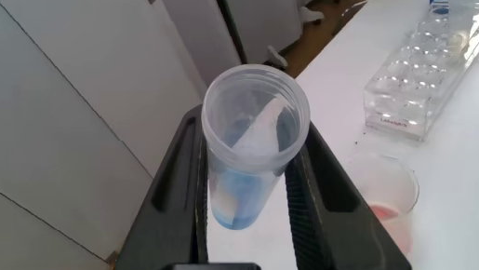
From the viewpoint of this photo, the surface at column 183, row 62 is nine hundred forty-three millimetres away.
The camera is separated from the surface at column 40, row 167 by nine hundred eighty-two millimetres.
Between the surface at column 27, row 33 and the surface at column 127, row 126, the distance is four hundred forty-eight millimetres.
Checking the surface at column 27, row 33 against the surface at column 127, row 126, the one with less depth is the surface at column 27, row 33.
